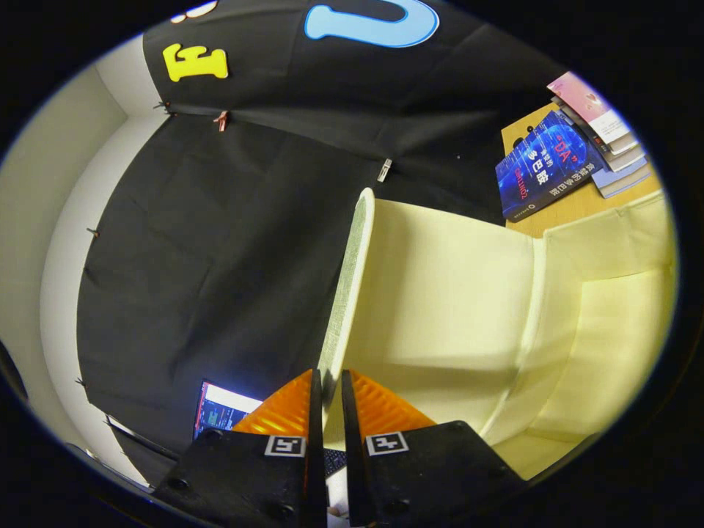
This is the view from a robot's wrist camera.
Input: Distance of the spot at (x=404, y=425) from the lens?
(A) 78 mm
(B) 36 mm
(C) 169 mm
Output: A
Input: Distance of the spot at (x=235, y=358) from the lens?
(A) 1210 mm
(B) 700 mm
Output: B
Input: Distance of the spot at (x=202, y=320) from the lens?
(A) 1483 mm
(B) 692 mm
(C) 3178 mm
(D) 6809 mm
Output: B
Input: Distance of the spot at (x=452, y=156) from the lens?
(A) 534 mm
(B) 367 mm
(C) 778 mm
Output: C
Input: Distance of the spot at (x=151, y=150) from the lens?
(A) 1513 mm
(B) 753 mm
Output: B
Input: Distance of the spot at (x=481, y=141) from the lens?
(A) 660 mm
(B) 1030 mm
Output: A
